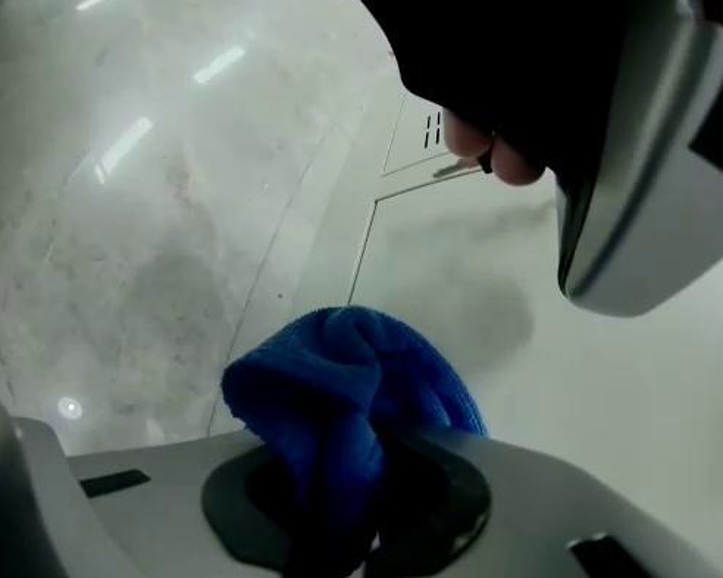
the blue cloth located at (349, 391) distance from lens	7.5 centimeters
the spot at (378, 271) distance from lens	14.8 centimeters
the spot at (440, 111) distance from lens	19.5 centimeters
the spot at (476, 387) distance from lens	8.6 centimeters
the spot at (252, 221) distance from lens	18.2 centimeters
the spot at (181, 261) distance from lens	14.1 centimeters
